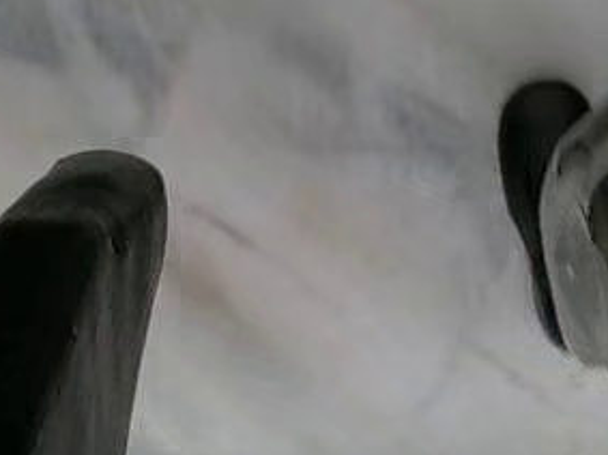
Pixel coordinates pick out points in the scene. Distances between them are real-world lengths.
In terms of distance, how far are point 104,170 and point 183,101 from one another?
55.2 cm

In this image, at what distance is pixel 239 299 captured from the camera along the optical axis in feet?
2.201

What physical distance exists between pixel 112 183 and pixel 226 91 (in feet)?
1.795

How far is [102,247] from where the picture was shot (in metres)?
0.074

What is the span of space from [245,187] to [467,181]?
161 millimetres

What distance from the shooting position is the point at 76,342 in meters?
0.067

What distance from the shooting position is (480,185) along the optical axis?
61.3cm

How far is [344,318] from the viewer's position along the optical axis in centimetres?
66.0

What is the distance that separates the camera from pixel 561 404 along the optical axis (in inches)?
25.55

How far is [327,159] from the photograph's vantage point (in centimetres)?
62.7

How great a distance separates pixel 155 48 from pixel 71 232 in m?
0.572

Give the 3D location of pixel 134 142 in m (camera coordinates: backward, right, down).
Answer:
(-0.648, -0.126, -0.064)

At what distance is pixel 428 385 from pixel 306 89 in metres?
0.240

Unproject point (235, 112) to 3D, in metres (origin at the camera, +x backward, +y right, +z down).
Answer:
(-0.629, -0.049, -0.084)

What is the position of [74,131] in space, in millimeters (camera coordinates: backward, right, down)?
(-654, -173, -73)

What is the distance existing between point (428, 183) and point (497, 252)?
0.070m

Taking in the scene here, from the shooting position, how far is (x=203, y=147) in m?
0.641

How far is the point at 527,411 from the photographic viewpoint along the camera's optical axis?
65.5 cm
